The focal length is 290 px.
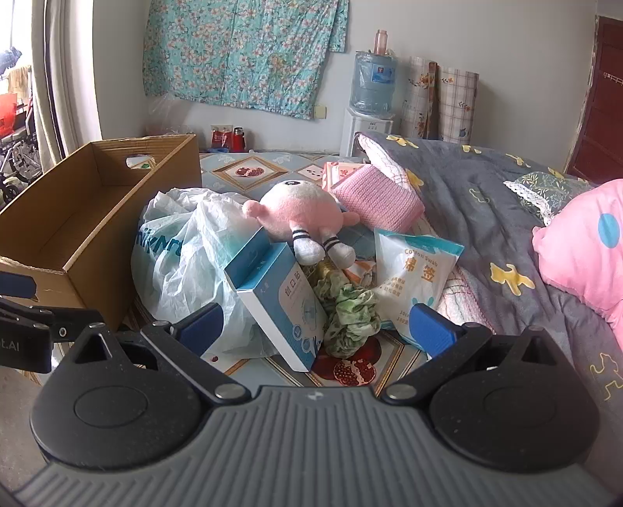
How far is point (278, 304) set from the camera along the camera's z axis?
0.280 metres

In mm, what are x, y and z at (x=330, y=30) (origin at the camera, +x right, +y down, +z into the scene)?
(97, -1360, 1554)

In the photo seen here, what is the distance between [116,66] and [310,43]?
133.2 cm

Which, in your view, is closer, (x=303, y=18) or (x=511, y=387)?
(x=511, y=387)

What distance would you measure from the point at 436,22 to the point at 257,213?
203.2 centimetres

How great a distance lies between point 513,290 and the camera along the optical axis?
36.9 centimetres

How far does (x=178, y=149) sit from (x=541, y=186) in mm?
869

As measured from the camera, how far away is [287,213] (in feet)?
1.114

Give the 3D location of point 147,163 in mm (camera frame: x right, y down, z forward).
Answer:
(-381, -170, 567)

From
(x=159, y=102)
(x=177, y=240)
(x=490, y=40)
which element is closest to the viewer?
(x=177, y=240)

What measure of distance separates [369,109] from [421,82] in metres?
0.422

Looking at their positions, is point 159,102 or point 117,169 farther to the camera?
point 159,102

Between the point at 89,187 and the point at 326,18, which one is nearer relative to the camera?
the point at 89,187

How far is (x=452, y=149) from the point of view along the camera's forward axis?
2.463ft

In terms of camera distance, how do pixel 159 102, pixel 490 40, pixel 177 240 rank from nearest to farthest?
pixel 177 240, pixel 490 40, pixel 159 102

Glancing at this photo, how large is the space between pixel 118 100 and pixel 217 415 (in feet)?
7.041

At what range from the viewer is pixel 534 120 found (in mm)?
1847

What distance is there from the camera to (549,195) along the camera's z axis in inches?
22.50

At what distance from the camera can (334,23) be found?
1521 mm

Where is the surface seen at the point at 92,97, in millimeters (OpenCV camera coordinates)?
(-1356, -851, 1219)

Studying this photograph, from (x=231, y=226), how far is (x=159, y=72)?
2185 mm

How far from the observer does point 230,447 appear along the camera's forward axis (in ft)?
0.126

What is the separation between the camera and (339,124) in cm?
207.7
